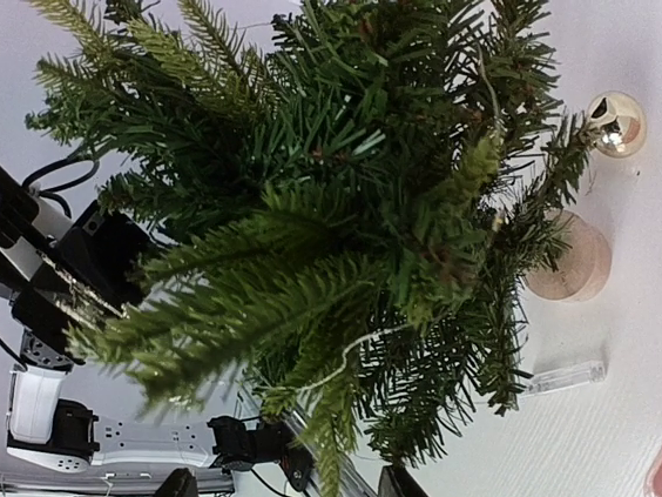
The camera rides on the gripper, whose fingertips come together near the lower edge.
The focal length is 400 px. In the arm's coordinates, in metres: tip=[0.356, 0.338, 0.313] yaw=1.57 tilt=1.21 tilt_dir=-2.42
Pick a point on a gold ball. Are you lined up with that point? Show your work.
Gold ball: pixel (616, 114)
Where the gripper would land if lowered vertically: (625, 399)
Error right in the picture ≈ 0.069 m, ignoring height (the point only appears left of the landing spot because of the viewpoint)
Error up in the picture ≈ 0.212 m
Picture right, in the arm's axes = (cos(yaw), sin(yaw)) = (cos(1.57), sin(1.57)) = (0.001, 1.000)
Picture up, in the arm's axes = (-sin(yaw), cos(yaw)) = (-1.000, 0.001)
Move = error right × picture right + error up × picture up = 0.069 × (0.001, 1.000) + 0.212 × (-1.000, 0.001) = (-0.212, 0.069) m
Target = tip + move = (0.356, 0.338) + (-0.212, 0.069) = (0.144, 0.407) m
Distance to move = √((-0.212)² + 0.069²) = 0.223 m
Lined up (within 0.02 m)? 0.223 ≥ 0.02, so no
